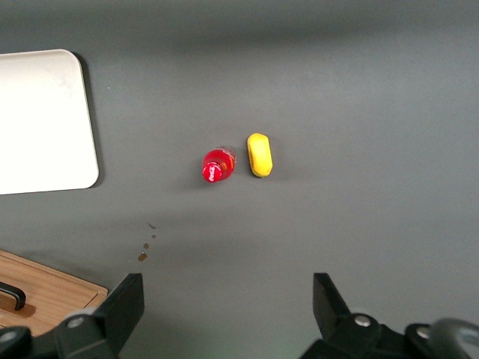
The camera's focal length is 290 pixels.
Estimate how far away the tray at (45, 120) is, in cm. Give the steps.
True span ≈ 27.3 cm
Edges: (40, 51), (50, 190)
Span in the image = √((50 − 40)² + (190 − 51)²) = 139 px
Distance = focal length × true span ÷ span in the image = 290 × 27.3 ÷ 139 = 57.0 cm
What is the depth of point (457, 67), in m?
0.539
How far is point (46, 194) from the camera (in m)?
0.595
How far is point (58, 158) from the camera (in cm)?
58.0
